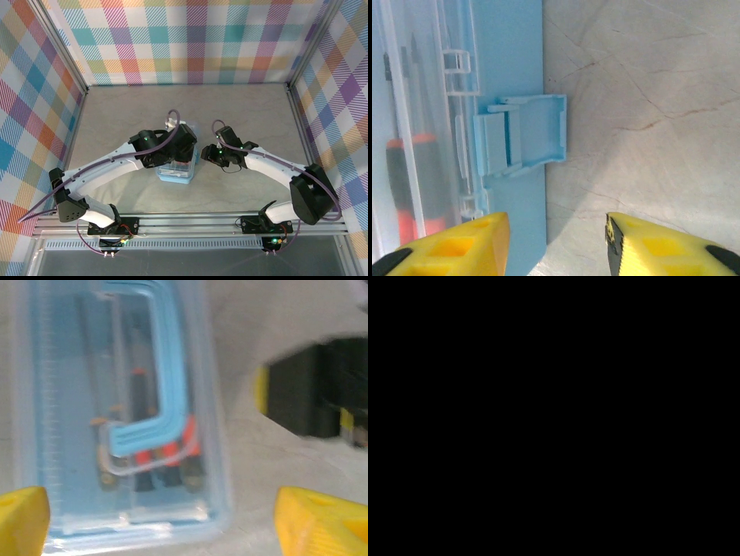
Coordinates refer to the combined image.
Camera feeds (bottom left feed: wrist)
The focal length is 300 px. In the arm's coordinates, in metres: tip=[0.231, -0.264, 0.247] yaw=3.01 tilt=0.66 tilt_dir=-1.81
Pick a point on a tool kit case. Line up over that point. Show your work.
Tool kit case: at (56, 434)
Where the gripper would land: (143, 467)
Gap right in the picture ≈ -0.090 m
Gap up in the picture ≈ 0.033 m
Picture right, in the arm's axes = (cos(yaw), sin(yaw)) = (cos(3.01), sin(3.01)) = (-0.991, 0.131)
Picture up, in the arm's axes = (-sin(yaw), cos(yaw)) = (-0.131, -0.991)
Move = gap right · picture right + gap up · picture up = -0.090 · (-0.991, 0.131) + 0.033 · (-0.131, -0.991) = (0.085, -0.044) m
Goal = tip + move = (0.231, -0.264) + (0.085, -0.044) = (0.316, -0.308) m
Distance to move = √(0.085² + (-0.044)²) = 0.096 m
Lined up before moving (within 0.02 m)? 0.096 ≥ 0.02, so no
